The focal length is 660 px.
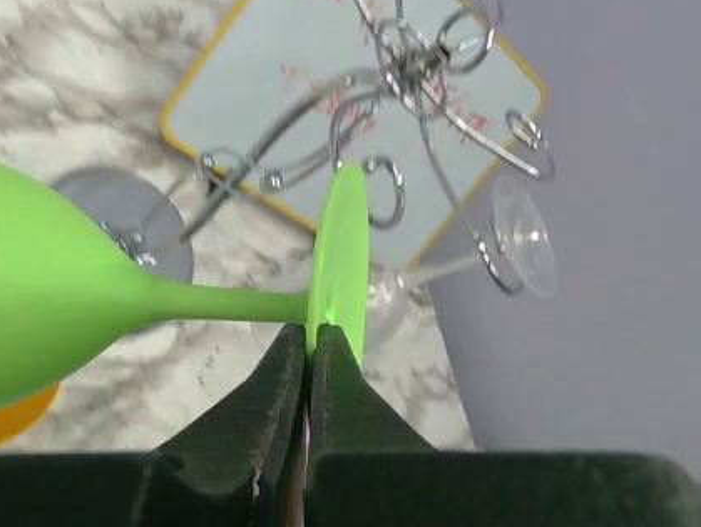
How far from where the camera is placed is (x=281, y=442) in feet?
0.275

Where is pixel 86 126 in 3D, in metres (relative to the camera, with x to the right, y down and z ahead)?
(-0.230, -0.119, 0.564)

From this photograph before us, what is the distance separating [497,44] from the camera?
0.684 meters

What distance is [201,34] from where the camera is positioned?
70.9 centimetres

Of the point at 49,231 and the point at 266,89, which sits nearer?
the point at 49,231

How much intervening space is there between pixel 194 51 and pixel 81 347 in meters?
0.614

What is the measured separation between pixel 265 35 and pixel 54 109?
19.2 cm

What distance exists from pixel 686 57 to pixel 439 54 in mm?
514

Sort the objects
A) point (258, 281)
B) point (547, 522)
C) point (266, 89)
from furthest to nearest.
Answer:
point (258, 281)
point (266, 89)
point (547, 522)

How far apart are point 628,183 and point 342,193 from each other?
69.6cm

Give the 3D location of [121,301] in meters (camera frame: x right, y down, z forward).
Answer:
(-0.050, 0.008, 0.142)

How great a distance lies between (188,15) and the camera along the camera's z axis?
0.702m

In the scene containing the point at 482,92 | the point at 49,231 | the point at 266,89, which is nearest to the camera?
the point at 49,231

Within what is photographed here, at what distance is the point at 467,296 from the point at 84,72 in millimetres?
557

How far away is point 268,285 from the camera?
2.199 feet

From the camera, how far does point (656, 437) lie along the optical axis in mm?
766

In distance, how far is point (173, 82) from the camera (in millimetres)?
655

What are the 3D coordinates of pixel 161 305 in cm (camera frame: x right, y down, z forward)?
(-4.2, 0.9, 14.7)

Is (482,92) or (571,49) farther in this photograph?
(571,49)

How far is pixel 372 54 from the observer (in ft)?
2.083

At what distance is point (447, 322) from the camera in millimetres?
924

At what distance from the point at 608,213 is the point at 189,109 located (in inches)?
19.55
